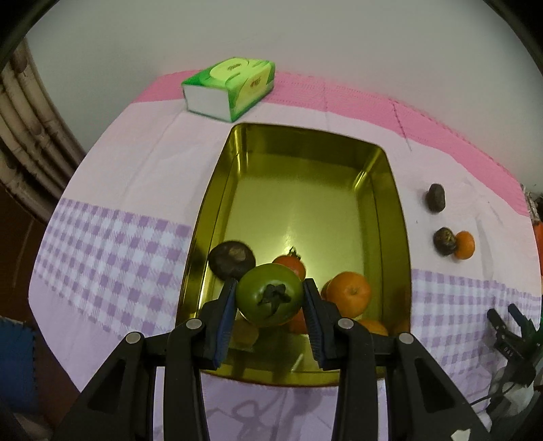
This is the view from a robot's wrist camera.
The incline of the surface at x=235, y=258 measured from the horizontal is 18 deg.
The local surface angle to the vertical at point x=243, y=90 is 2 deg.
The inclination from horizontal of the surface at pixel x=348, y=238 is 1 deg.
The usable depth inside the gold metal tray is 43 millimeters.
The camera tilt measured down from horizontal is 63 deg.
